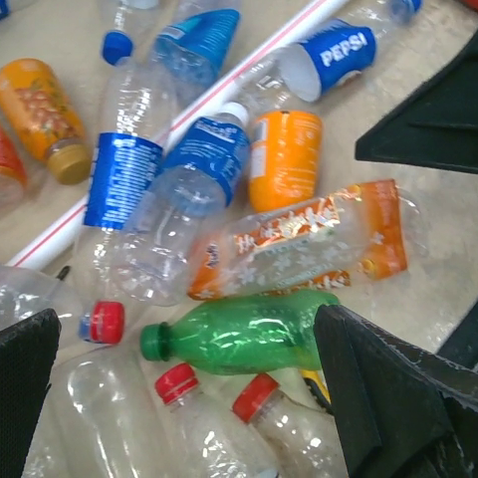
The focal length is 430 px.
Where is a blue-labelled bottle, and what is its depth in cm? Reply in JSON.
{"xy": [187, 196], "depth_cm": 34.8}
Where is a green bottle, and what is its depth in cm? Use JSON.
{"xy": [243, 334], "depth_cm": 32.5}
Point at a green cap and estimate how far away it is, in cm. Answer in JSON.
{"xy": [152, 336], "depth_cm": 35.0}
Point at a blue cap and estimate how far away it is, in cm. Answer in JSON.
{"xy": [118, 45], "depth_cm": 42.6}
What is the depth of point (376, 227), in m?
0.313
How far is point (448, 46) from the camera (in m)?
0.459
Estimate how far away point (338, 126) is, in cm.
43.4
